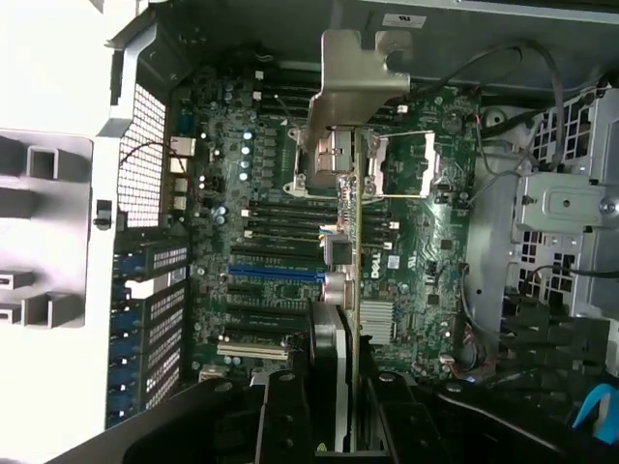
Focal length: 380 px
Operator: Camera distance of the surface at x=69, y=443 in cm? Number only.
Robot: 42.5
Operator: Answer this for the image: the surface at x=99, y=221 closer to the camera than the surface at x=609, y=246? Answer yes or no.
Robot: yes
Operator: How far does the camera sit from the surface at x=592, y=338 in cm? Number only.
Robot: 32.2
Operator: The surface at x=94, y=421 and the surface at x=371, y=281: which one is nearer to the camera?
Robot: surface at x=94, y=421
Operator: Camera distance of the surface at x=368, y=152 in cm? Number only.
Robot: 38.7
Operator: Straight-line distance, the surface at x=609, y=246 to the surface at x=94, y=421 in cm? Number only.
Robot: 42.1
